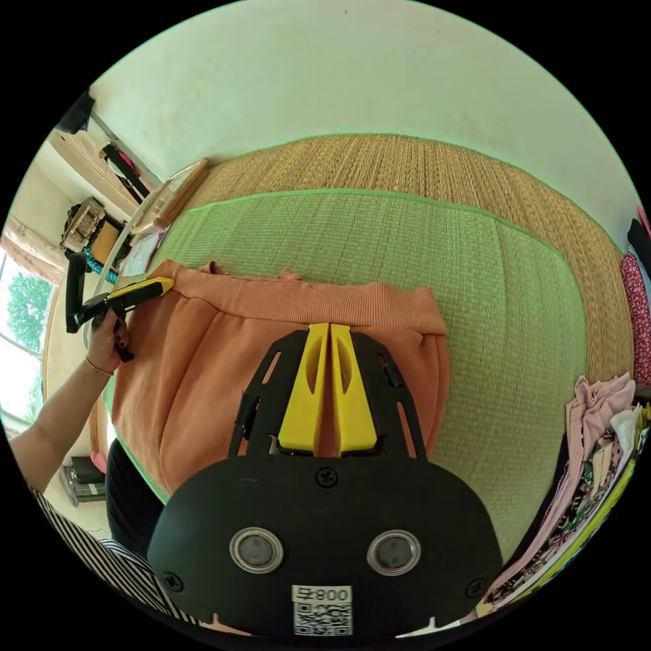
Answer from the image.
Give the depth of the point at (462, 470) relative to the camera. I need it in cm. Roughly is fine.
15cm.
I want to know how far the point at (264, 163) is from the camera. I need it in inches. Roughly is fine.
16in.
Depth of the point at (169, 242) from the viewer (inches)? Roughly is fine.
17in.
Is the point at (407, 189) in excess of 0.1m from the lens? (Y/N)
Y.
